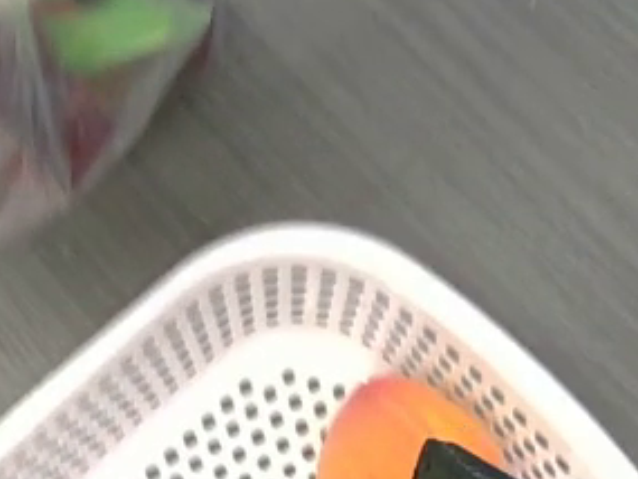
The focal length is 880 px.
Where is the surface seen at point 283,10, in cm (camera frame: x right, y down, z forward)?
(-2.0, -11.8, 47.5)

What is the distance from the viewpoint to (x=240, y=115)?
45.7 cm

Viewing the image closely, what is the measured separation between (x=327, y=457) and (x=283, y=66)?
21.0 cm

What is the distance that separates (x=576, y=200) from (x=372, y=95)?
4.38 inches

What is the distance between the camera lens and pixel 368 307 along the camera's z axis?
0.36m

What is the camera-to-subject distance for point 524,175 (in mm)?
448

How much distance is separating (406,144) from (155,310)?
0.17 m

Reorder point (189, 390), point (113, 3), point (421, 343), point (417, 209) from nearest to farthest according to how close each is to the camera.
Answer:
1. point (113, 3)
2. point (421, 343)
3. point (189, 390)
4. point (417, 209)

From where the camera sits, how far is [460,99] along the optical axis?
0.46m

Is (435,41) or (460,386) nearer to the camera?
(460,386)

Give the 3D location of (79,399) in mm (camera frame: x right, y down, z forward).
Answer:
(-95, 63, 336)

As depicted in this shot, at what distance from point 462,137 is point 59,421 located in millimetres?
242

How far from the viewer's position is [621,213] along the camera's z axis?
443 millimetres

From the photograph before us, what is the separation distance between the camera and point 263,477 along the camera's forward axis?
395 millimetres

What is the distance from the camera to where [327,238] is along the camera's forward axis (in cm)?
34.6

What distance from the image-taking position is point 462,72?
0.47 metres

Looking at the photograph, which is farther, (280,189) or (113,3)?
(280,189)

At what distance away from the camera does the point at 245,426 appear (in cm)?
40.1

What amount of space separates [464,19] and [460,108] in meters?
0.05

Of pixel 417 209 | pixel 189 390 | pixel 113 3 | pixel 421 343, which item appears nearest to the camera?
pixel 113 3

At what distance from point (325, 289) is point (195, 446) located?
10.0cm

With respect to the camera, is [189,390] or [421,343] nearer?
[421,343]

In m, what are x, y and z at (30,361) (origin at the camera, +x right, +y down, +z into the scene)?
(-0.142, 0.059, 0.417)
